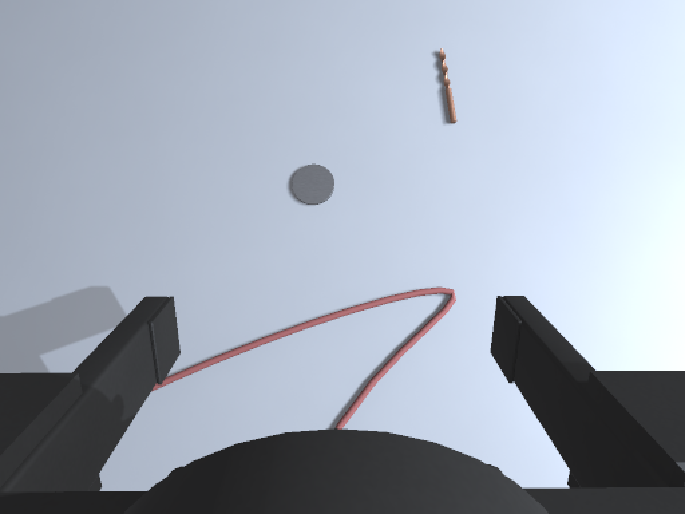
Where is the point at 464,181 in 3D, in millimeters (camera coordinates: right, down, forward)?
(74, -46, 281)

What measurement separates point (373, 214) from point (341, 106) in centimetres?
7.5

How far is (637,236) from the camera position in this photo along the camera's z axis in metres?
0.271

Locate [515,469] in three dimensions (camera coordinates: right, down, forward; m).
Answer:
(0.091, 0.111, 0.242)

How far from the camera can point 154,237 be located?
274mm

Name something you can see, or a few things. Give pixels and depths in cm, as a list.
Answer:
- coin (313, 184): 27.9 cm

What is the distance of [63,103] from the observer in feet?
0.970

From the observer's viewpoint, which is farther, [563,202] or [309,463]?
[563,202]

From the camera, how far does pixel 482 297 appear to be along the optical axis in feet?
0.865

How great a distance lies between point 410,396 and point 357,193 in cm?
12.1

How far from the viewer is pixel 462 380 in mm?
253

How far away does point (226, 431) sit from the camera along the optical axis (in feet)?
0.812

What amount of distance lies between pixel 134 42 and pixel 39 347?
0.660 ft

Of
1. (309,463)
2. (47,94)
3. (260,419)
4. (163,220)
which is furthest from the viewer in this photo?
(47,94)

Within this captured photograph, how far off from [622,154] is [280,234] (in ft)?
0.706

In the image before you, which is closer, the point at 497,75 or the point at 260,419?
the point at 260,419

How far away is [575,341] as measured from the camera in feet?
0.844

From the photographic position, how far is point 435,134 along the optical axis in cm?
28.8
